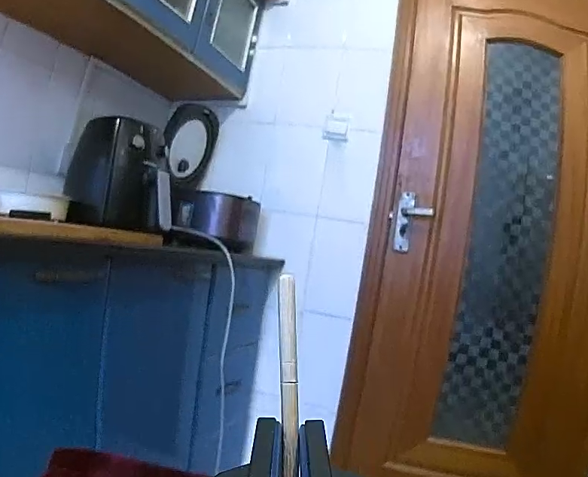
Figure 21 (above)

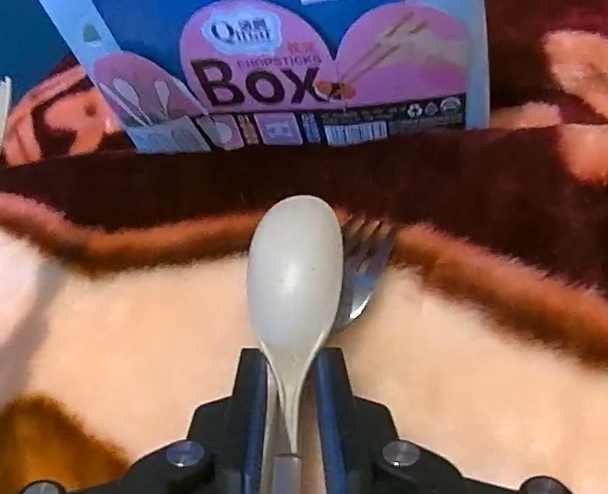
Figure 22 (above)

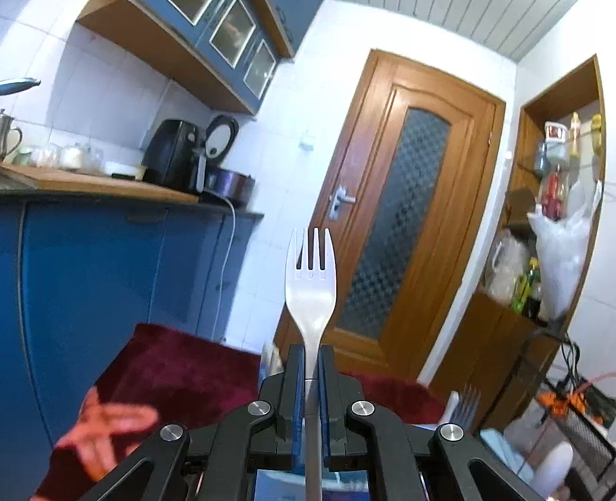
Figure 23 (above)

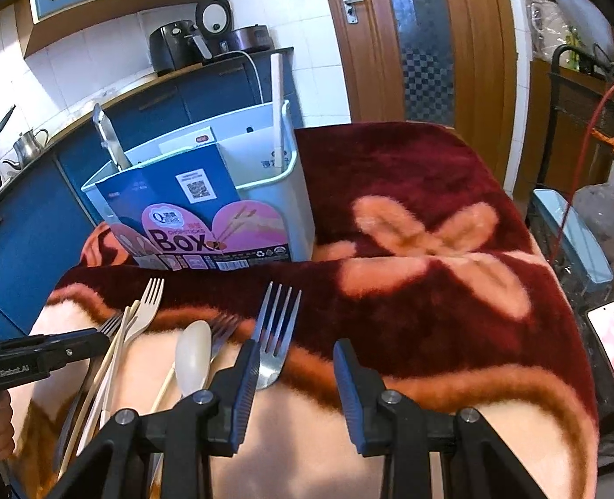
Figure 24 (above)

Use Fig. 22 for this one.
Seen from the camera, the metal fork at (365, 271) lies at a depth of 0.15 m.
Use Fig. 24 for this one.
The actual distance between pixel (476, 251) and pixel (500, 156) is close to 1.29 m.
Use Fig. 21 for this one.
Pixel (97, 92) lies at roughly 1.27 m from the camera.
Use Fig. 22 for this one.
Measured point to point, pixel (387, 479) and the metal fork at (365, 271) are 0.09 m apart.
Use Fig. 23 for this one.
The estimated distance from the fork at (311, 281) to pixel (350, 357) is 1.47 m.
